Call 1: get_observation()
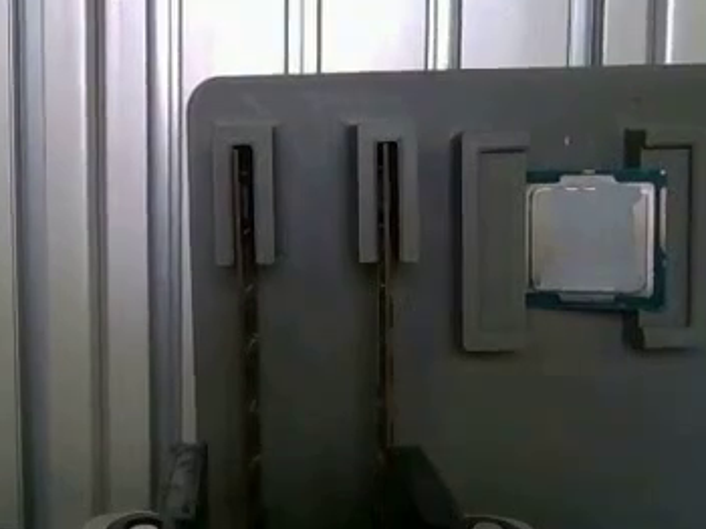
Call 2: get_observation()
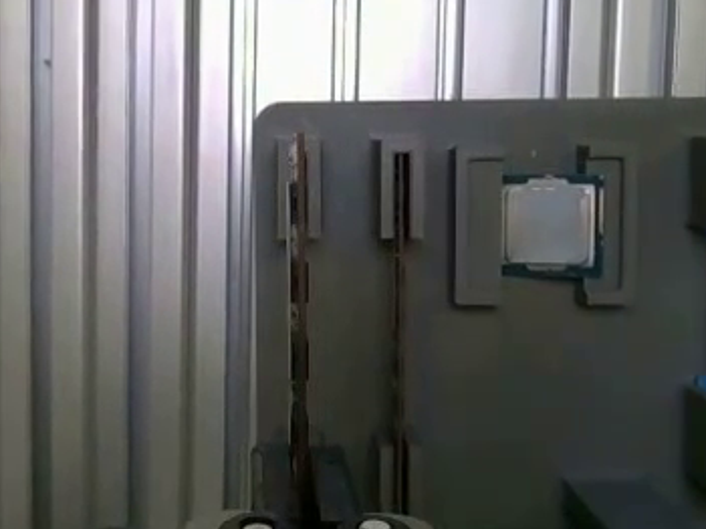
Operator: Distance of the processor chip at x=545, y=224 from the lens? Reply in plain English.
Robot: Looking through the camera, the processor chip at x=545, y=224 is about 0.286 meters away.
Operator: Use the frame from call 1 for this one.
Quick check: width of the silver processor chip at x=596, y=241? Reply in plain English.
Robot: The real width of the silver processor chip at x=596, y=241 is roughly 0.032 meters.
